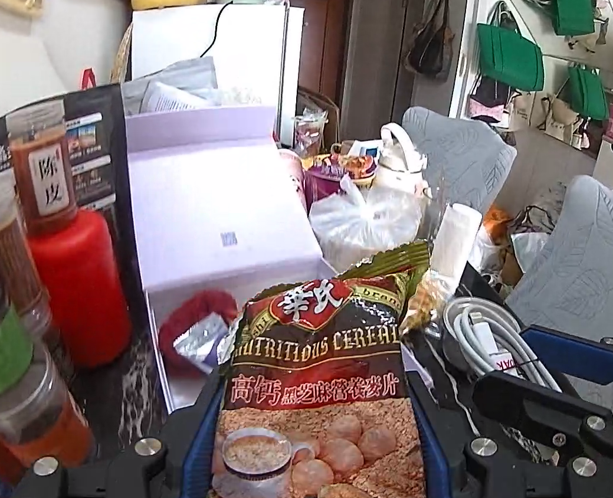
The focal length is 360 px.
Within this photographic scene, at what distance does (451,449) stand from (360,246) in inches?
14.54

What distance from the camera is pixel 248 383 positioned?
9.2 centimetres

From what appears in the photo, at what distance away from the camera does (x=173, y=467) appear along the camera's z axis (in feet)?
0.224

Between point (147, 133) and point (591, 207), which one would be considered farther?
point (591, 207)

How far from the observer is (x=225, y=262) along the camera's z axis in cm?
41.3

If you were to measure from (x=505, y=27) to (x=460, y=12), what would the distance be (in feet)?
0.900

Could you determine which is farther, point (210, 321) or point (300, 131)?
point (300, 131)

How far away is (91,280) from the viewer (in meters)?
0.299

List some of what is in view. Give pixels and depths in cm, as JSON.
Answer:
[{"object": "open lilac cardboard box", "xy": [219, 231], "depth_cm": 43.3}]

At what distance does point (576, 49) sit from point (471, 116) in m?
1.162

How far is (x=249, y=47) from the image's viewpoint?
94.0cm

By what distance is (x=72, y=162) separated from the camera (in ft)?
1.140

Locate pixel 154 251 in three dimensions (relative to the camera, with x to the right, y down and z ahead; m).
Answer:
(-0.176, 0.000, 0.395)

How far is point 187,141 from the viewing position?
0.494 meters

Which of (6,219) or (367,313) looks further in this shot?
(6,219)

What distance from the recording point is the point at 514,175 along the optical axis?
216.9 cm

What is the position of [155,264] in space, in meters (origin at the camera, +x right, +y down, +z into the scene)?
(-0.172, 0.015, 0.388)

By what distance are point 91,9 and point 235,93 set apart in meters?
0.485
